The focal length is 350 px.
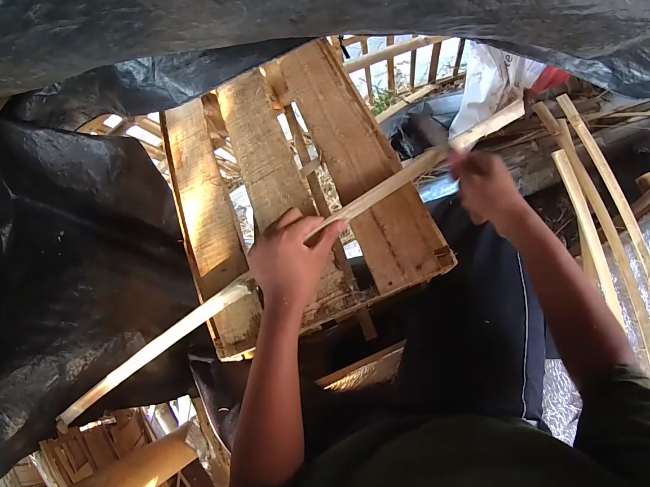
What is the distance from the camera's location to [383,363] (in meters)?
0.594

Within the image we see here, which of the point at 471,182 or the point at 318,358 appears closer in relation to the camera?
the point at 471,182

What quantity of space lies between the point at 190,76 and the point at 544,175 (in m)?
1.021

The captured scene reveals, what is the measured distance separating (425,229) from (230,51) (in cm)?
43.7

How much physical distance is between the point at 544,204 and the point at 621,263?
2.007ft

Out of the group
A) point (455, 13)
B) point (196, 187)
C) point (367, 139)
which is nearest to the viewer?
point (455, 13)

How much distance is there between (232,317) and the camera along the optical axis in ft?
1.505

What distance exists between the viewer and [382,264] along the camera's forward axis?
0.430 meters

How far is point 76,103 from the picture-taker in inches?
22.72

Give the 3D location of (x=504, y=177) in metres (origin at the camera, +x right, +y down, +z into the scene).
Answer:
(0.209, -0.078, 0.362)

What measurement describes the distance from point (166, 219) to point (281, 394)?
61.6cm

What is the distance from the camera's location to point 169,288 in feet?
2.585

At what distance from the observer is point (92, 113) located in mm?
643

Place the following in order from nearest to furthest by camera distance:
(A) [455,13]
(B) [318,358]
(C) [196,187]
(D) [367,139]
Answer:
(A) [455,13] < (D) [367,139] < (C) [196,187] < (B) [318,358]

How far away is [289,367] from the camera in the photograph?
1.289 feet

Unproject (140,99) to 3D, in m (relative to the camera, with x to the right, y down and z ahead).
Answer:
(-0.355, -0.267, 0.545)

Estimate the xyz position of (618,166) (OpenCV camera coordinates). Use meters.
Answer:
(1.152, -0.313, 0.980)

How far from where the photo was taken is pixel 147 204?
783mm

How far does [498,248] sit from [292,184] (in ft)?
1.058

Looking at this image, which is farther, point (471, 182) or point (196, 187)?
point (196, 187)

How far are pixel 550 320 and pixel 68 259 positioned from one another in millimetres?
856

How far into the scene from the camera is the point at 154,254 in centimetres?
81.8
